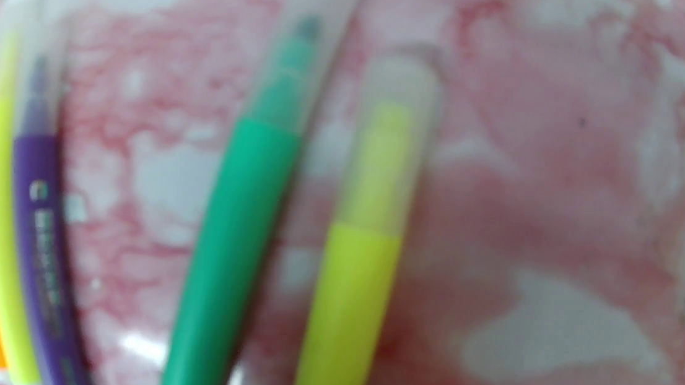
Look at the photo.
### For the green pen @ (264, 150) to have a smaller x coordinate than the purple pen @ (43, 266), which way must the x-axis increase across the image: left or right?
left

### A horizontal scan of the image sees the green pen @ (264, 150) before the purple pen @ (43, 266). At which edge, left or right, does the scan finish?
left

